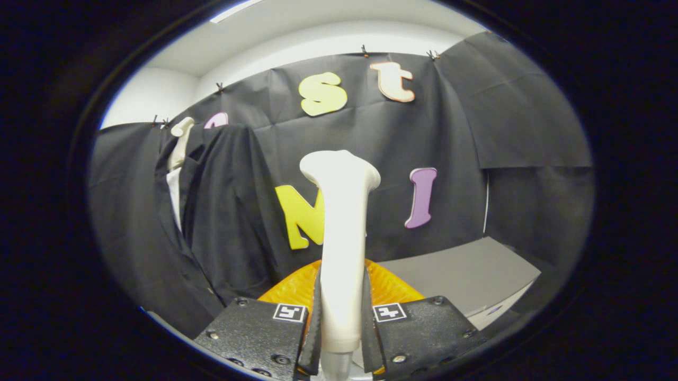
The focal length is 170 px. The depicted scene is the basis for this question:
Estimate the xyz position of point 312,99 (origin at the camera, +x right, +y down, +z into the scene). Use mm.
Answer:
(-132, -448, 598)

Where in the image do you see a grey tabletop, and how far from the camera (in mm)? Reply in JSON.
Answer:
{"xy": [466, 275], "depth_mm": 287}

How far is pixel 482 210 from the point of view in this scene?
1.969 feet

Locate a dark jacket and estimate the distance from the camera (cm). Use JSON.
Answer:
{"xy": [222, 211], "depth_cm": 24.6}

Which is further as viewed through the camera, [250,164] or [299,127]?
[299,127]

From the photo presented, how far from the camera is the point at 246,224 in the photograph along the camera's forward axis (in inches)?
10.33

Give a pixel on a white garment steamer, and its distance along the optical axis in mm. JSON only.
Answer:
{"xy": [342, 233], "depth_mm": 125}

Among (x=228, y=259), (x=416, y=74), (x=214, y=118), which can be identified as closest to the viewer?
(x=228, y=259)

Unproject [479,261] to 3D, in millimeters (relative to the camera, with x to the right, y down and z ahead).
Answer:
(373, 215, 315)

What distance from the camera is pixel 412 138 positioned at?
1.971 ft

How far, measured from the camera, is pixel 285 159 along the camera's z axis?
0.621 metres

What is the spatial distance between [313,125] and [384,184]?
0.378 meters

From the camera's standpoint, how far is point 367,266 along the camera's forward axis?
0.397 ft

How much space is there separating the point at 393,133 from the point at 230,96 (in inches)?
35.27

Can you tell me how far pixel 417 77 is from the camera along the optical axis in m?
0.537

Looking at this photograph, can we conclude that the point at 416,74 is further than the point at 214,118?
No

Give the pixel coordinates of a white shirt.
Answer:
(175, 196)

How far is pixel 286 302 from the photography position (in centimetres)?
7.1

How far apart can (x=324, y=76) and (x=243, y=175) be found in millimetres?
641

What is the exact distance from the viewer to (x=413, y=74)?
53.4 centimetres

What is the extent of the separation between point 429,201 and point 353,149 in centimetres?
39.4
